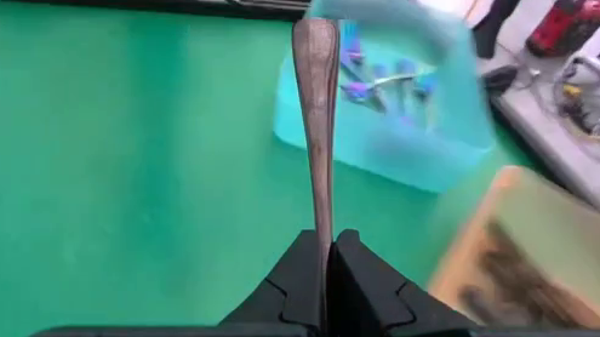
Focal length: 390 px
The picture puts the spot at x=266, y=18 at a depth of 537 millimeters.
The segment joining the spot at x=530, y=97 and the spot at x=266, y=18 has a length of 2381 millimeters.
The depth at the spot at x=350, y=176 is 377 millimeters.
